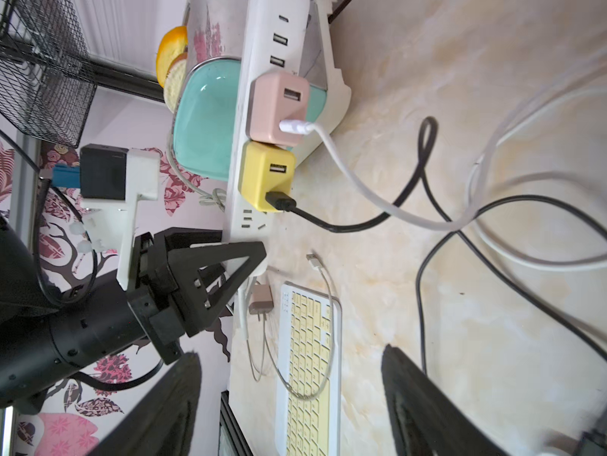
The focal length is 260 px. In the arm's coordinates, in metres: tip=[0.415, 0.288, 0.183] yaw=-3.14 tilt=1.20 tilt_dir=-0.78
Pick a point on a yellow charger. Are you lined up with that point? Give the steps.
Yellow charger: at (266, 175)
Going straight down, the gripper lands at: (506, 333)
Error right in the image ≈ -0.053 m
Error up in the image ≈ 0.094 m
Image right, in the arm's axes = (cos(yaw), sin(yaw)) = (cos(-3.14), sin(-3.14)) = (-1.000, -0.002)
Image up, in the arm's axes = (-sin(yaw), cos(yaw)) = (0.002, -1.000)
Move = error right · image right + error up · image up = -0.053 · (-1.000, -0.002) + 0.094 · (0.002, -1.000) = (0.053, -0.094) m
New position = tip + move = (0.415, 0.288) + (0.053, -0.094) = (0.468, 0.194) m
Length of the move = √(0.053² + (-0.094)²) = 0.108 m
Lined up (within 0.02 m)? 0.108 ≥ 0.02, so no
